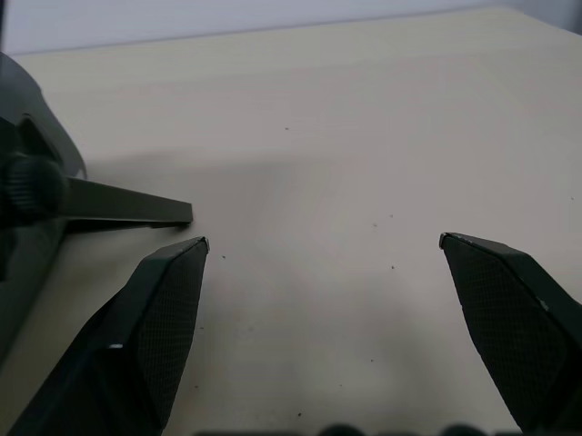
### i need the depth for the surface at <528, 277>
Use mm. Use a full sentence.
The distance between the lens and the surface at <528, 277> is 70mm.

### Seen from the camera, which is farther off, the surface at <391, 389> or the surface at <492, 262>? Use a full sentence.
Seen from the camera, of the surface at <391, 389> and the surface at <492, 262> the further one is the surface at <391, 389>.

### The surface at <42, 175> from the surface at <505, 298>, distance? Use mm. Use a full sentence.
The distance from the surface at <42, 175> to the surface at <505, 298> is 103mm.

### I'm trying to tell which is farther from the camera, the surface at <312, 409> or the surface at <505, 298>. Use a full sentence.
In this photo, of the surface at <312, 409> and the surface at <505, 298>, the more distant one is the surface at <312, 409>.

### Estimate, in the real 3D scene, the distance from the surface at <312, 409> to the surface at <492, 262>. Use mm. Use a full sentence.
A string stretched from the surface at <312, 409> to the surface at <492, 262> would measure 71mm.

### how far away is the surface at <351, 381> from the camera in this shot
Use mm. Use a full sentence.
In camera coordinates, the surface at <351, 381> has a depth of 115mm.

### What distance separates the surface at <528, 277> from the surface at <391, 389>? Use mm. Use a full sentence.
As the crow flies, the surface at <528, 277> to the surface at <391, 389> is 60mm.

### Tell me the distance from the viewpoint to the surface at <42, 175>. Use mm. Use a full sentence.
The surface at <42, 175> is at a depth of 78mm.

